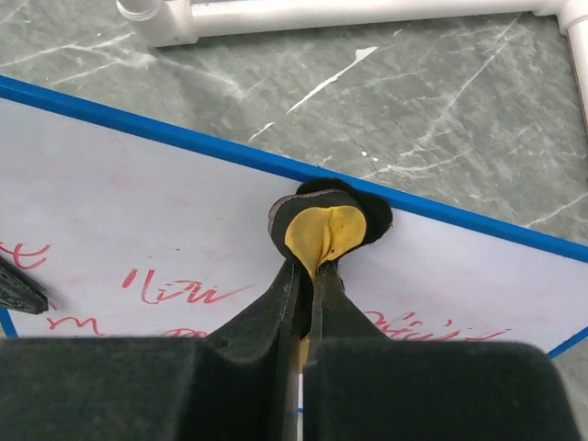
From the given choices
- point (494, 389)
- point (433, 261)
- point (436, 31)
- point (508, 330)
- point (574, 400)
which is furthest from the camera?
point (436, 31)

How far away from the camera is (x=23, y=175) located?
158 millimetres

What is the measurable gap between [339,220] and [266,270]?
2.65 inches

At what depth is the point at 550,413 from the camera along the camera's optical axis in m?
0.028

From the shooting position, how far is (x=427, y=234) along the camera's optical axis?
152 millimetres

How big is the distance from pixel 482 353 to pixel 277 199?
0.128m

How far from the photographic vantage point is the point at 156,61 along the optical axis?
355 millimetres

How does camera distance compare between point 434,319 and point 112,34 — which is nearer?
point 434,319

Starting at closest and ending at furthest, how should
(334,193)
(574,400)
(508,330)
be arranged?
(334,193)
(508,330)
(574,400)

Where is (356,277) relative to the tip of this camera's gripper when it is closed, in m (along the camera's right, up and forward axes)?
(0.020, -0.007, 0.023)

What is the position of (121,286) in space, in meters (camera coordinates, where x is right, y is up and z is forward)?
(-0.085, -0.033, 0.205)

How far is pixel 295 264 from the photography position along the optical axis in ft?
0.433

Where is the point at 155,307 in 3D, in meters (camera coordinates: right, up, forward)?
(-0.073, -0.046, 0.217)

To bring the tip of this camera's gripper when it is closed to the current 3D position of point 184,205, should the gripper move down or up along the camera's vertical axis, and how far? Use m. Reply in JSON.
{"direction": "up", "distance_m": 0.024}

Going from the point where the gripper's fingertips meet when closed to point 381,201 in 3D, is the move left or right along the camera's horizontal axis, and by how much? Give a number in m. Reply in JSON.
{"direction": "right", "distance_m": 0.025}

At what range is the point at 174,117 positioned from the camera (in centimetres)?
34.8

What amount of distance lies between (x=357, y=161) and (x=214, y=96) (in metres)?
0.136

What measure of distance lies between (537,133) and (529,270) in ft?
0.752

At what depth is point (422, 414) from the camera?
29 millimetres

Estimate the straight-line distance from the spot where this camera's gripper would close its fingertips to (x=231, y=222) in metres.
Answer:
0.042

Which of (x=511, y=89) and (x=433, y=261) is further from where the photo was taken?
(x=511, y=89)

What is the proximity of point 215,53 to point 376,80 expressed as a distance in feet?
0.468

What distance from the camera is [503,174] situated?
1.081 feet

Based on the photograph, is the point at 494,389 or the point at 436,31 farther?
the point at 436,31

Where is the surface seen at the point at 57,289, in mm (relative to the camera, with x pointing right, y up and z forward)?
(-117, -34, 207)

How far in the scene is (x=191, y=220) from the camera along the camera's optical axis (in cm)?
17.0

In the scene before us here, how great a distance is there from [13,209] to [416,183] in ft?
0.894
